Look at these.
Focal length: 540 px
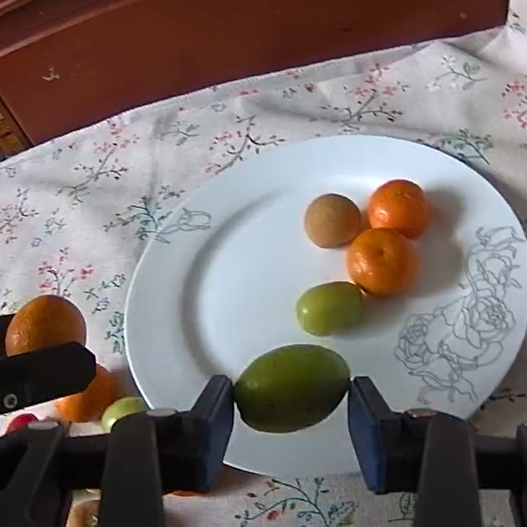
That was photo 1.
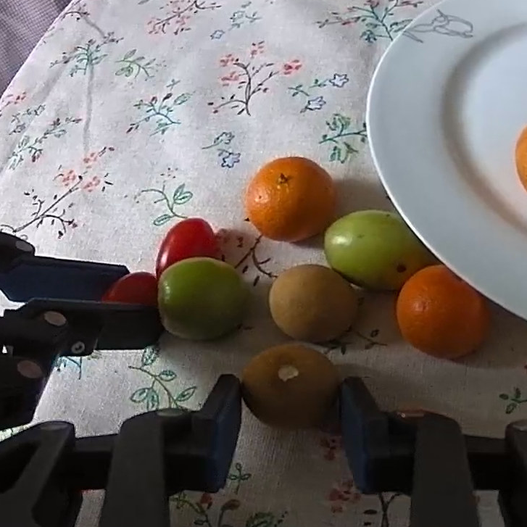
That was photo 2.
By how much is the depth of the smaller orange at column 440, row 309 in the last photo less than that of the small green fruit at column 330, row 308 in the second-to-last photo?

86 millimeters

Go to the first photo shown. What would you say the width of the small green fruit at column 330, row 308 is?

32 millimeters

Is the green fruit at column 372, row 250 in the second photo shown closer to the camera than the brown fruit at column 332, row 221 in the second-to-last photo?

yes

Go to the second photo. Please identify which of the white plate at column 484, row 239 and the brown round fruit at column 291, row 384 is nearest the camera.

the brown round fruit

